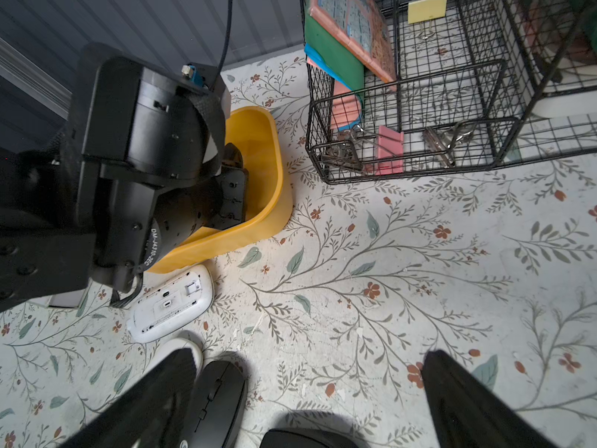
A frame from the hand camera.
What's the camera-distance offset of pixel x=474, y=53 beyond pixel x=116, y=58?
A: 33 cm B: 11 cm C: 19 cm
C: 19 cm

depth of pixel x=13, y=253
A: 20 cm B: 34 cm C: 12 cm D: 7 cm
C: 12 cm

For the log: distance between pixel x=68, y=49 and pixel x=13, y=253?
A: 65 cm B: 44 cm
A: 65 cm

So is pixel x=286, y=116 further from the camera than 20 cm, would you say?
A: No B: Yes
B: Yes

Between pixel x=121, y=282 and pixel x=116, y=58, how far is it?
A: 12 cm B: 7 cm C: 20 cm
A: 12 cm

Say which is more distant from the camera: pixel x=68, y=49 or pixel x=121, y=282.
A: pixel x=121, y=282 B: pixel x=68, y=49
B: pixel x=68, y=49

